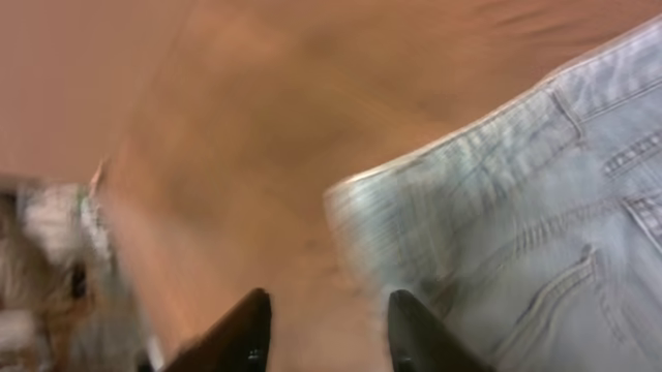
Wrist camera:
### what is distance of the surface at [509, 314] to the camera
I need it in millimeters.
229 millimeters

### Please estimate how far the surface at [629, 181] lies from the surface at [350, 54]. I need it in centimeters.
26.9 centimeters

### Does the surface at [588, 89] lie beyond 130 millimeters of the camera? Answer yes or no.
yes

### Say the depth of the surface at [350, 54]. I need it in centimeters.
36.8 centimeters

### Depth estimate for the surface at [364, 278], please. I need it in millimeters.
311 millimeters

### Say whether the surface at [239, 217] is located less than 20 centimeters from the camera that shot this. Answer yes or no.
no

